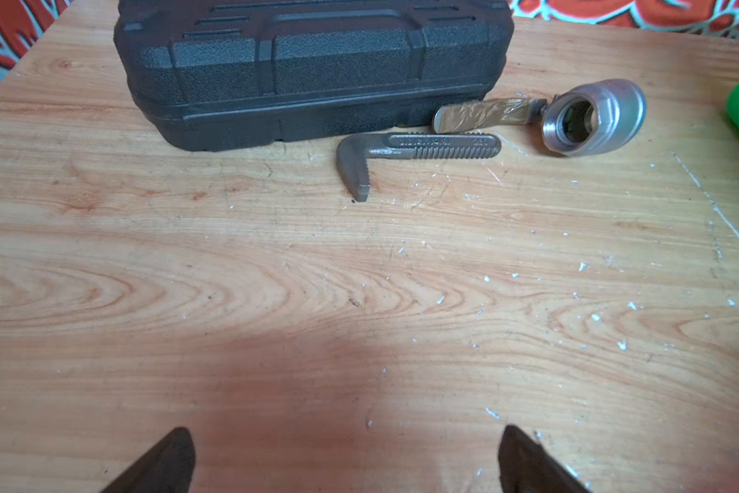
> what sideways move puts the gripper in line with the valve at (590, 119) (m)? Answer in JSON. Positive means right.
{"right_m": 0.17}
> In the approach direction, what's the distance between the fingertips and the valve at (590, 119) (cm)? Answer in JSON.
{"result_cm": 16}
